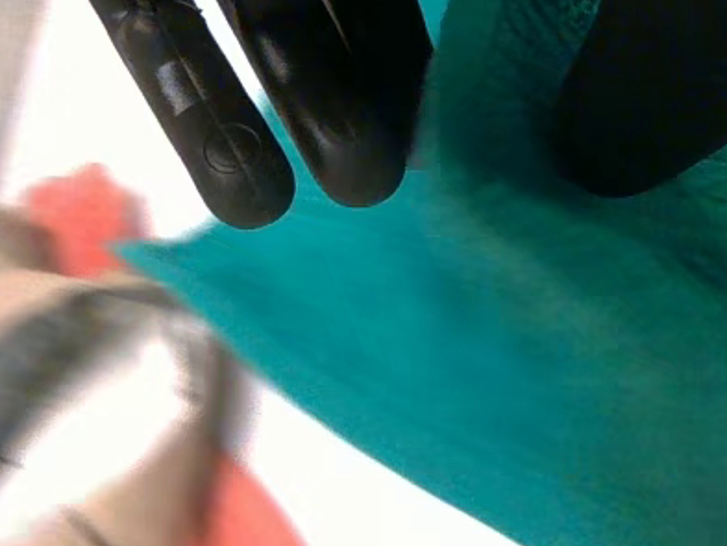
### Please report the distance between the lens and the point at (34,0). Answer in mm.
It's about 626 millimeters away.

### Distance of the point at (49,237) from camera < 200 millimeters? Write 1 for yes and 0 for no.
0

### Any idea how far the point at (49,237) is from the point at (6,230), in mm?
Somewhere around 18 millimeters.

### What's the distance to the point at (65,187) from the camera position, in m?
It's 0.368 meters away.

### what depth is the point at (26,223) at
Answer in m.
0.374 meters.

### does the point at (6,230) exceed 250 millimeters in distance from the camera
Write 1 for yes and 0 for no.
1

